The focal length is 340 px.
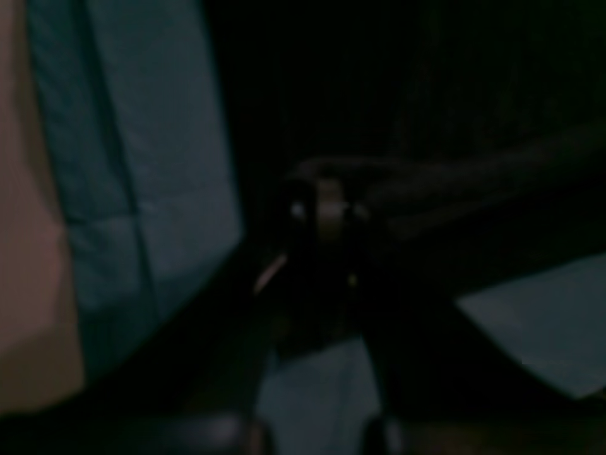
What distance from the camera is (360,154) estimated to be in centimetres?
19.2

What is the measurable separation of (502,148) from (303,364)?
17.7 cm

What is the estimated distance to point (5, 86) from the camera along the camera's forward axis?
0.165m

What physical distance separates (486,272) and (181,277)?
0.578 ft

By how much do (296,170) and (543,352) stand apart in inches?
7.83

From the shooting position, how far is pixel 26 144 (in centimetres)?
16.6

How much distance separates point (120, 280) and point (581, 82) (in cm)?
31.0

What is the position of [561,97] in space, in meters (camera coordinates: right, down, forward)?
(0.174, -0.088, 0.218)

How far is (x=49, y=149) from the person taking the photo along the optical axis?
0.550ft

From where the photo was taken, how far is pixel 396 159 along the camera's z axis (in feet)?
0.638

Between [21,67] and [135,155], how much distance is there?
0.063 meters

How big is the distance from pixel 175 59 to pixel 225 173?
6.1 cm

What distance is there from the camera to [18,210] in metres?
0.165

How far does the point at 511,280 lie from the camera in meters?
0.210

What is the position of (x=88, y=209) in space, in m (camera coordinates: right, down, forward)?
(-0.101, -0.008, 0.169)

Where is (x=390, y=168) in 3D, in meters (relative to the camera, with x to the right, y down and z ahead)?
(0.050, -0.034, 0.193)

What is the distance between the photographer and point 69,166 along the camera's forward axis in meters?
0.169

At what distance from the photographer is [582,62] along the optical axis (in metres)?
0.223
